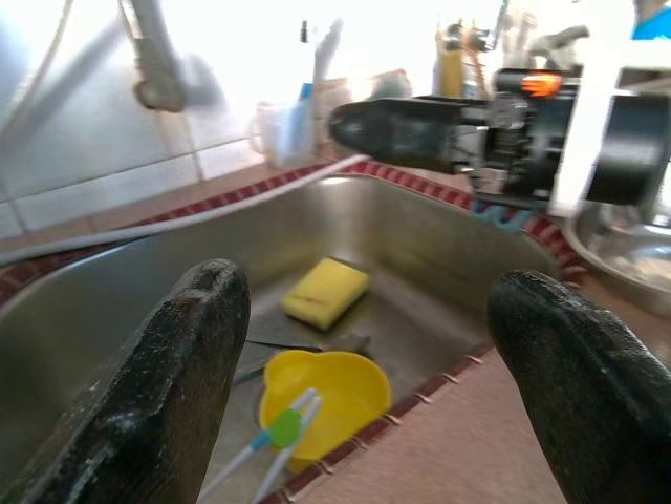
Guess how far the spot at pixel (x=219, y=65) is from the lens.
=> In camera coordinates, the spot at pixel (x=219, y=65) has a depth of 48.9 centimeters.
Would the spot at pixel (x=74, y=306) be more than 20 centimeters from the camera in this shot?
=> yes
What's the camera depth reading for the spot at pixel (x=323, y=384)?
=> The estimated depth of the spot at pixel (x=323, y=384) from the camera is 37.6 centimeters.
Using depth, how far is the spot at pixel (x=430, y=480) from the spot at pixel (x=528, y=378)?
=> The spot at pixel (x=430, y=480) and the spot at pixel (x=528, y=378) are 11.5 centimeters apart.
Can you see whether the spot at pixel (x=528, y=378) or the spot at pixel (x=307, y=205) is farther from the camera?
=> For the spot at pixel (x=528, y=378) versus the spot at pixel (x=307, y=205), the deeper object is the spot at pixel (x=307, y=205).
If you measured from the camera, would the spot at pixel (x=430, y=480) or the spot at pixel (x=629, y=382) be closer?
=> Between the spot at pixel (x=430, y=480) and the spot at pixel (x=629, y=382), the one closer to the camera is the spot at pixel (x=629, y=382).
